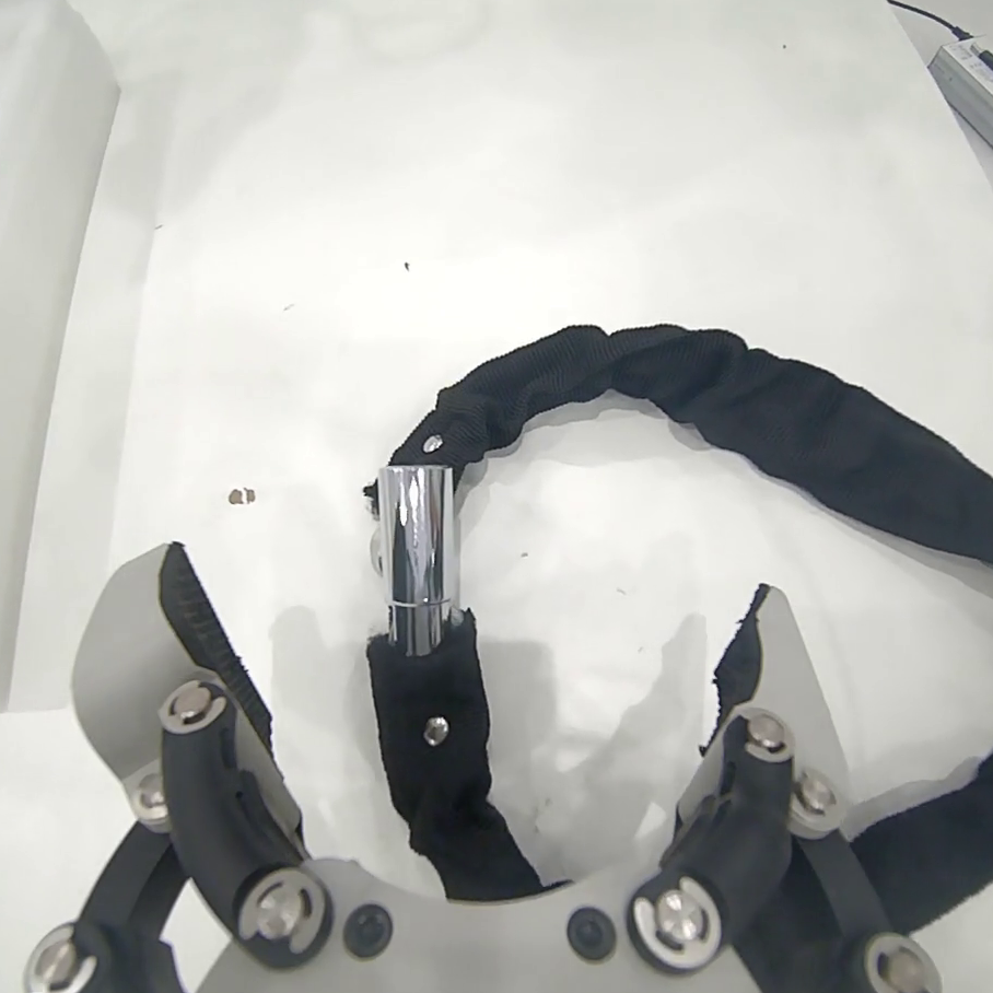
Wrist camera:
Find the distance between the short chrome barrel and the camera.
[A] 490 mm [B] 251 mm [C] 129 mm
[C] 129 mm
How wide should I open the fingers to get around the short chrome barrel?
20 mm
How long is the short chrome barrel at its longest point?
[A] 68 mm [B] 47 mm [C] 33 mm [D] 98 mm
[B] 47 mm
